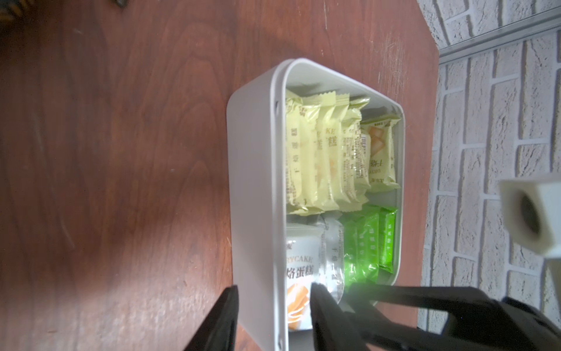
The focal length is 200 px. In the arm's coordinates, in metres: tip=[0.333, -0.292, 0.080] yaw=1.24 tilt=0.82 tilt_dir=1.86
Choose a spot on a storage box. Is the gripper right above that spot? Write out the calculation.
Storage box: pixel (267, 107)
Where the gripper would land: (219, 250)
Error right in the picture ≈ 0.007 m
Error up in the picture ≈ 0.087 m
Picture right, in the arm's axes = (cos(yaw), sin(yaw)) = (cos(1.24), sin(1.24)) = (0.325, 0.946)
Picture up, in the arm's axes = (-sin(yaw), cos(yaw)) = (-0.946, 0.325)
Move = error right · picture right + error up · picture up = 0.007 · (0.325, 0.946) + 0.087 · (-0.946, 0.325) = (-0.080, 0.035) m
Target = tip + move = (0.333, -0.292) + (-0.080, 0.035) = (0.253, -0.257) m
Length of the move = √((-0.080)² + 0.035²) = 0.087 m
Lined up (within 0.02 m)? 0.087 ≥ 0.02, so no
